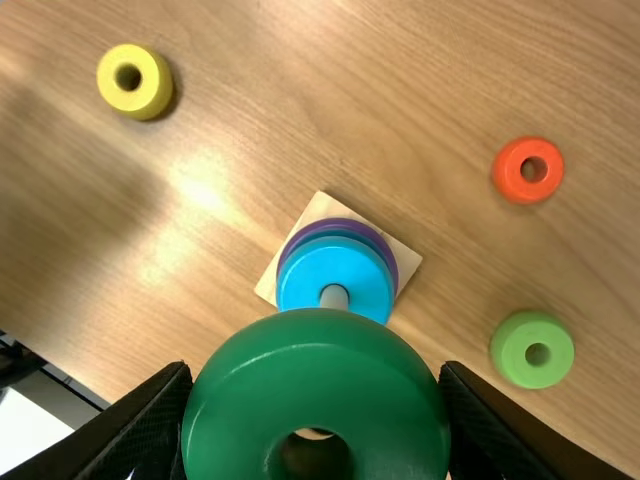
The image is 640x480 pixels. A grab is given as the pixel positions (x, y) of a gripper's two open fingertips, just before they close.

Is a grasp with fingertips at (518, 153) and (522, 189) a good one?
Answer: No

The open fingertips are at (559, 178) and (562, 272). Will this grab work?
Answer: No

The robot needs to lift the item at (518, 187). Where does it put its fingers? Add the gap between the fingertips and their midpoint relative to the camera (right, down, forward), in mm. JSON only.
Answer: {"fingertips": [[516, 122], [523, 218]], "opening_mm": 65, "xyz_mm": [140, -48, 262]}

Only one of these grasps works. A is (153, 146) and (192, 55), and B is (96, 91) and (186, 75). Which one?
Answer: B

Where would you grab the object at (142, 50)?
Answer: [[121, 129], [164, 39]]

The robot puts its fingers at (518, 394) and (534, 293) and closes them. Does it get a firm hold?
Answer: Yes

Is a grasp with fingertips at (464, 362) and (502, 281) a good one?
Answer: No

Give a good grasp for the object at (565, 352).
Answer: [[490, 383], [561, 304]]

